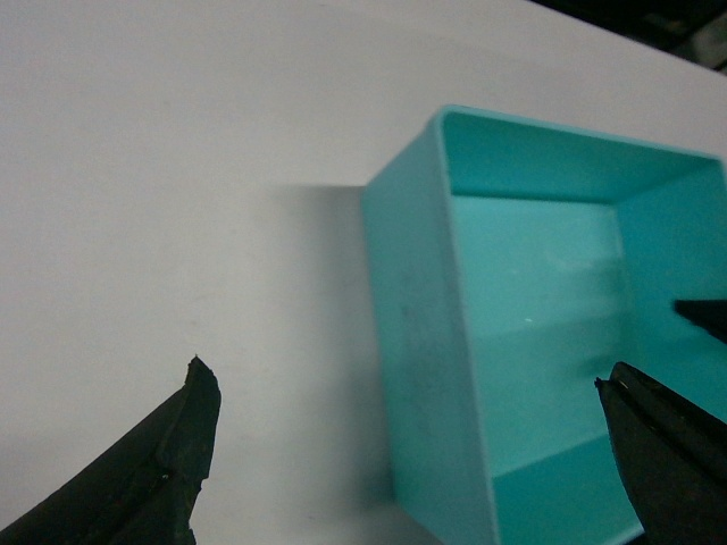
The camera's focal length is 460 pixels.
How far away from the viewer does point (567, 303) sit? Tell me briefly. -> About 0.399m.
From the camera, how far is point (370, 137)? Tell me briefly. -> I'd say 0.320m.
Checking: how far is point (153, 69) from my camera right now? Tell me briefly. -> Looks like 0.256m.
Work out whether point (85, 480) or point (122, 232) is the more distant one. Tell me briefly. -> I'd go with point (122, 232).
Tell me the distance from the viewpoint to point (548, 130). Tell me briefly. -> About 0.262m.
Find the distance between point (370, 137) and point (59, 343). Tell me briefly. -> About 0.222m.
